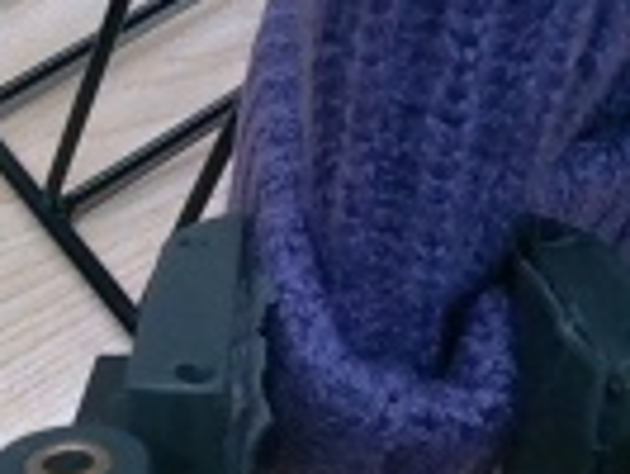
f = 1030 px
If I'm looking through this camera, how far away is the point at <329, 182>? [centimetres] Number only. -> 8.5
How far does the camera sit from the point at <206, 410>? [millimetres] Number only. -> 72
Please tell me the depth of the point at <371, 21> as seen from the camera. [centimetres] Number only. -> 7.4
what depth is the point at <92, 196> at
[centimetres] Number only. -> 20.9
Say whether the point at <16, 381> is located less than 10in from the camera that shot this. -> Yes.
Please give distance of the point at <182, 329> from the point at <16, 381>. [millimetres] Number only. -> 123
